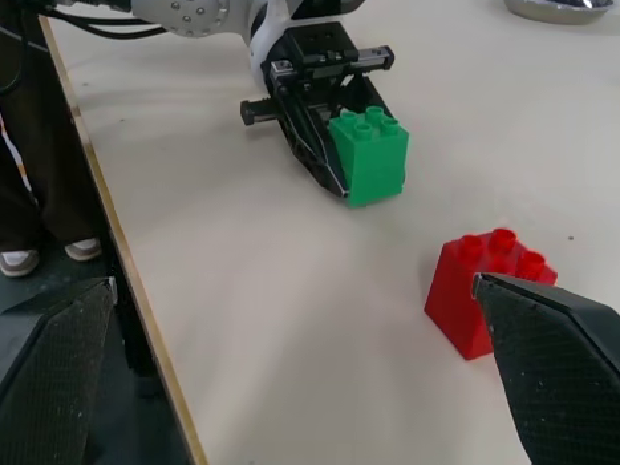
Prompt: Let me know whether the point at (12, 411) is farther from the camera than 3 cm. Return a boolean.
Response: true

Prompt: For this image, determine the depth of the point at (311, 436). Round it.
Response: about 18 cm

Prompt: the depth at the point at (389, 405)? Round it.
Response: about 19 cm

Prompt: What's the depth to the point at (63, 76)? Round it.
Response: about 42 cm

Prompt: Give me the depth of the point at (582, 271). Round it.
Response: about 27 cm

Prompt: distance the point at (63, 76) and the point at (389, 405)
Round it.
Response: about 38 cm

